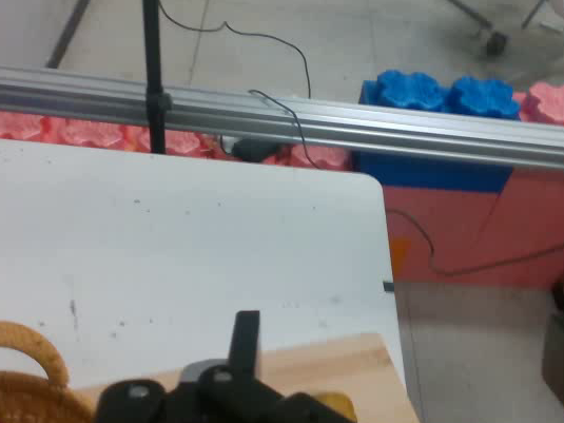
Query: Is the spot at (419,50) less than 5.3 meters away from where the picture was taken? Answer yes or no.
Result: yes
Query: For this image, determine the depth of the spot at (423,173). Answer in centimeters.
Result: about 125.1 centimeters
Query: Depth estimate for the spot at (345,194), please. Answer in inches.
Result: about 34.9 inches
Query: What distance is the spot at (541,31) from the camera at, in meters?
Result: about 2.555 meters
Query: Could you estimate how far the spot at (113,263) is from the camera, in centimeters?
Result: about 75.8 centimeters
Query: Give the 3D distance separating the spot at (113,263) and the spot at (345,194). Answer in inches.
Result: about 12.8 inches
